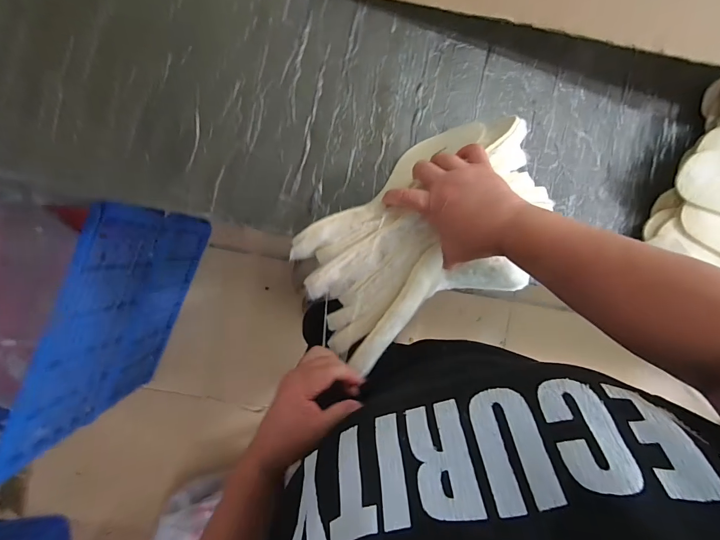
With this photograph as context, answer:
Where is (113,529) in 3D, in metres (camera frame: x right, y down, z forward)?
(-0.809, 0.852, 1.210)

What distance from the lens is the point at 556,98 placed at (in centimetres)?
51.2

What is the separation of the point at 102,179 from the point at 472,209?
436mm

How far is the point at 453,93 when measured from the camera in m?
0.496

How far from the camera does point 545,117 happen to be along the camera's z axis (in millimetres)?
510

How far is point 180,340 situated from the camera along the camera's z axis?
1188 millimetres

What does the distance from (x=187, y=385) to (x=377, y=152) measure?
3.395 ft

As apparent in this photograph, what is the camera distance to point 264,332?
1.249 meters

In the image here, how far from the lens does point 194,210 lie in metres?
0.462

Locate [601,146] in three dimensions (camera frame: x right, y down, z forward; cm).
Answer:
(33.3, -17.0, 51.4)

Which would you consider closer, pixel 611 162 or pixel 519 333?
pixel 611 162

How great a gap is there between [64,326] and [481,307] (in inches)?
47.73

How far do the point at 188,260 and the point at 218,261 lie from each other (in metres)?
0.097

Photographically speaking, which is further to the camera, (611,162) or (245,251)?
(245,251)

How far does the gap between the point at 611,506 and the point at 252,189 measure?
1.449 feet

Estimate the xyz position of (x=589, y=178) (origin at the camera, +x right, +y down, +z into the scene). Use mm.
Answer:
(317, -127, 516)

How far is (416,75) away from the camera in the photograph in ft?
1.608

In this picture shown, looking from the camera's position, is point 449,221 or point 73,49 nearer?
point 449,221

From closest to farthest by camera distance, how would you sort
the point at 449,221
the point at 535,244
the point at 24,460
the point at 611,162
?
the point at 535,244 → the point at 449,221 → the point at 611,162 → the point at 24,460

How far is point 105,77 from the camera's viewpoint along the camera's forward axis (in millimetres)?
446

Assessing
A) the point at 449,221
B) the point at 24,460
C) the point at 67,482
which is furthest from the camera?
the point at 67,482

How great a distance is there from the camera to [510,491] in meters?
0.197

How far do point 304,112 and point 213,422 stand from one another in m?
1.061
